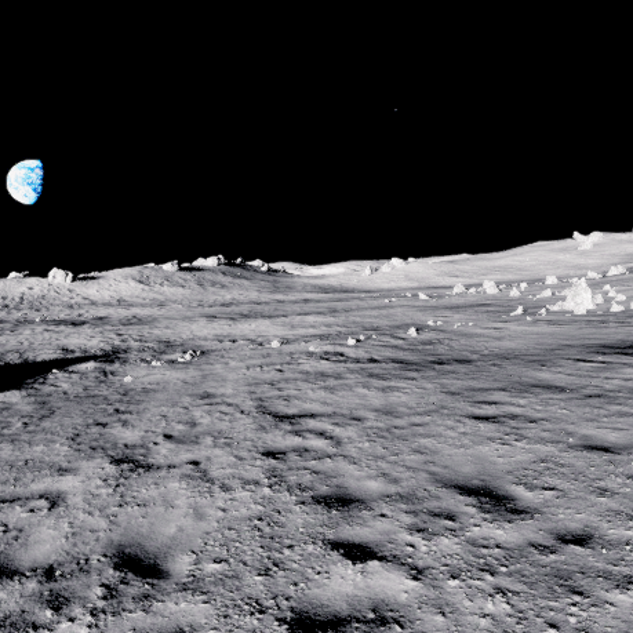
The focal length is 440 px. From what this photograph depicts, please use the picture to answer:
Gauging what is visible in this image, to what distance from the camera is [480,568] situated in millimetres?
4244

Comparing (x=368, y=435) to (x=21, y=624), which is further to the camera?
(x=368, y=435)

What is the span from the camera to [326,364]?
52.3 feet

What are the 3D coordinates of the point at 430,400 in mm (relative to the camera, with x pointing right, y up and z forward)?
(2676, -1959, 10119)

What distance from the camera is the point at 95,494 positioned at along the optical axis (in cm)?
703

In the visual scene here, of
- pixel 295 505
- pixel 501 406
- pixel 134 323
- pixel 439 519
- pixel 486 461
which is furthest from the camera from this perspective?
pixel 134 323

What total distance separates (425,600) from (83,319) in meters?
49.7

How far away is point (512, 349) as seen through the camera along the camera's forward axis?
15472 mm

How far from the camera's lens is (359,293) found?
232 feet

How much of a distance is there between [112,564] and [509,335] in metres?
17.4

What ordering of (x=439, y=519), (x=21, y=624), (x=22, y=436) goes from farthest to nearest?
(x=22, y=436), (x=439, y=519), (x=21, y=624)

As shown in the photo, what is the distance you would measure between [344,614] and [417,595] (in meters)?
0.68

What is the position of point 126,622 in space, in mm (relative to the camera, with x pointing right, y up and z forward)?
(-1680, -2732, 4152)

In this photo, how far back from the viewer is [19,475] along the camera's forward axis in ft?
27.1

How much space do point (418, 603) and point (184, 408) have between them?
29.4 feet

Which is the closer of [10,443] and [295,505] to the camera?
[295,505]

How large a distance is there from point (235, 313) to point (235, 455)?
35855 mm

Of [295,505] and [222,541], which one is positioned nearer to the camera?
[222,541]

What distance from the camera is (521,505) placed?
17.3 feet

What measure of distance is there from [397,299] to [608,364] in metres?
35.4

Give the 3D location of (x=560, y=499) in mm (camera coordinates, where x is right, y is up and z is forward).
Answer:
(3013, -2263, 5292)

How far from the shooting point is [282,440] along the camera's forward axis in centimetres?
848

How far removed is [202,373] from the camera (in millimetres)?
17145
